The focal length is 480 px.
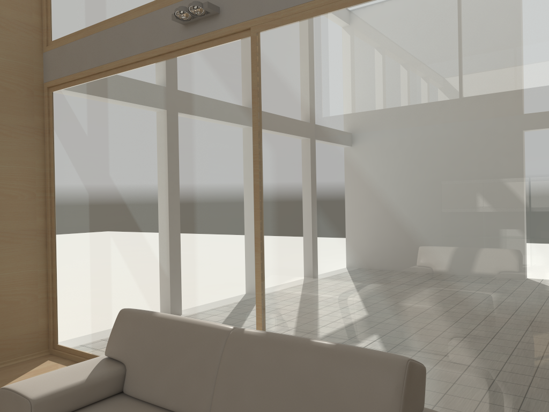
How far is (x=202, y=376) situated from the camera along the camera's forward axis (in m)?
2.28

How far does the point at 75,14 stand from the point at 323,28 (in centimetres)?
276

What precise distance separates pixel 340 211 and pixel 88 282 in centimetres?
270

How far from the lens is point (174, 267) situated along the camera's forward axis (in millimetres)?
3724

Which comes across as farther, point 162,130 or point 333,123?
point 162,130

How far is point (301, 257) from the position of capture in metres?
3.01

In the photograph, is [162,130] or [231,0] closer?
[231,0]

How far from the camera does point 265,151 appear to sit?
3166 millimetres

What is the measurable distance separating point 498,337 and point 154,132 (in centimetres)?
284

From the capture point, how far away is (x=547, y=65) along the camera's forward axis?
2.21 metres

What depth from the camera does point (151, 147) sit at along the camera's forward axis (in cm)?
386

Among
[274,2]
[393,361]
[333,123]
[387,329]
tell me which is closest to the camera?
[393,361]

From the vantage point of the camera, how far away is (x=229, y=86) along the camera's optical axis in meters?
3.37

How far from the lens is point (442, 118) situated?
2496 millimetres

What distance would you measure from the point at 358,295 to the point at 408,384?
38.9 inches

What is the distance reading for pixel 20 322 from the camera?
4.52m

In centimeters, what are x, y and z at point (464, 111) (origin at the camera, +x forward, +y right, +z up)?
(243, 97, 48)

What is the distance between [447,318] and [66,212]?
3.63 meters

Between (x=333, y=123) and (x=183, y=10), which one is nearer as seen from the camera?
(x=333, y=123)

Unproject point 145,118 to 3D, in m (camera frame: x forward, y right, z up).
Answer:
(3.90, -1.06, 0.71)

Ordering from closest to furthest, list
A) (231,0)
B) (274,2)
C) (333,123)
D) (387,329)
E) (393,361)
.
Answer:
(393,361), (387,329), (333,123), (274,2), (231,0)

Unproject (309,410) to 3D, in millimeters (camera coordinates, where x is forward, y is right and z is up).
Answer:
(1929, 142, -828)

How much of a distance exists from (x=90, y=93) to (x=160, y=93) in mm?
948
